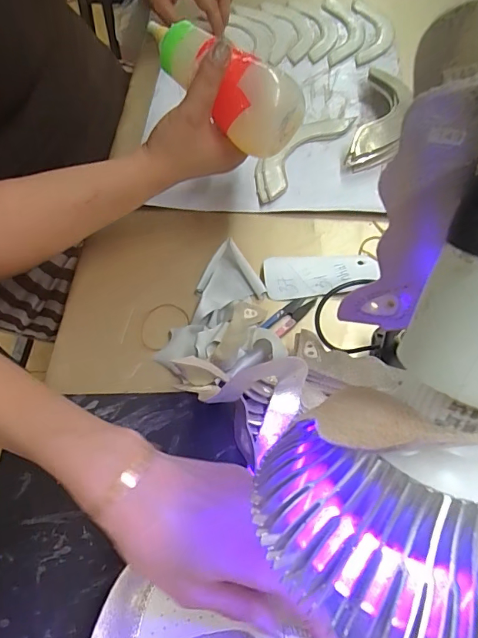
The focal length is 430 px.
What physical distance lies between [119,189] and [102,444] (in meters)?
0.240

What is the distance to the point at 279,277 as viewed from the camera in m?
0.402

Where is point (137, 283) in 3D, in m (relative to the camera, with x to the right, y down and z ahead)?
(-0.099, -0.034, 0.414)

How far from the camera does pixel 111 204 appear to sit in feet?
1.260

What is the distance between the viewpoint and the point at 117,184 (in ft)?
1.236

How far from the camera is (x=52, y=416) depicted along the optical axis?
0.243m

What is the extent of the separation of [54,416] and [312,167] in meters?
0.381

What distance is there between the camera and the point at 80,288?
0.411m

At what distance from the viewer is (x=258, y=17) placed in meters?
0.629

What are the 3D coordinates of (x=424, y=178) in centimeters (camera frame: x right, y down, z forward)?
(4.9, -3.7, 11.5)

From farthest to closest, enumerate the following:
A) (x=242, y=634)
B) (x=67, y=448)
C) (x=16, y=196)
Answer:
(x=16, y=196)
(x=242, y=634)
(x=67, y=448)

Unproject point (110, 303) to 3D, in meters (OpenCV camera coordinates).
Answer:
(-0.122, -0.014, 0.402)

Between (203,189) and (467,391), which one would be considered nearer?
(467,391)

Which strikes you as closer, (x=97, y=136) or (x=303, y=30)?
(x=97, y=136)

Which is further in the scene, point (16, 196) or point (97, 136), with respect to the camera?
point (97, 136)

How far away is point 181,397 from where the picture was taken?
32.8 cm

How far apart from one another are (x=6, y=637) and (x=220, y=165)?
1.282ft

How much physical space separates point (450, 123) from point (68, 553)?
0.314 metres

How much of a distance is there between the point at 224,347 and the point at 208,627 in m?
0.194

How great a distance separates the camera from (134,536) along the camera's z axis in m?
0.209

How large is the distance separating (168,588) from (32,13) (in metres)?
0.455

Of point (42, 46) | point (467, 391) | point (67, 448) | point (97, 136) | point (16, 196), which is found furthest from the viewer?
point (97, 136)

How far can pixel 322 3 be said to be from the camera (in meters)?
0.641
